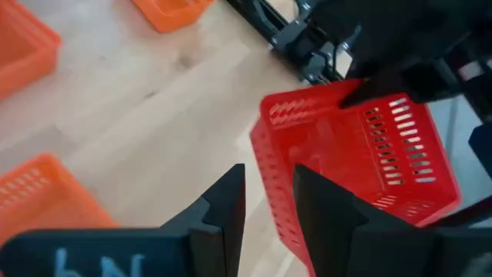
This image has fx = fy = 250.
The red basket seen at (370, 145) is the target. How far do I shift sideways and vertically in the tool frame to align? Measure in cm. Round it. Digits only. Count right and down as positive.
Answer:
(11, 4)
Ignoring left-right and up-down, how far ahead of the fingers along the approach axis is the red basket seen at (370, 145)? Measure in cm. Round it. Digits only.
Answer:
13
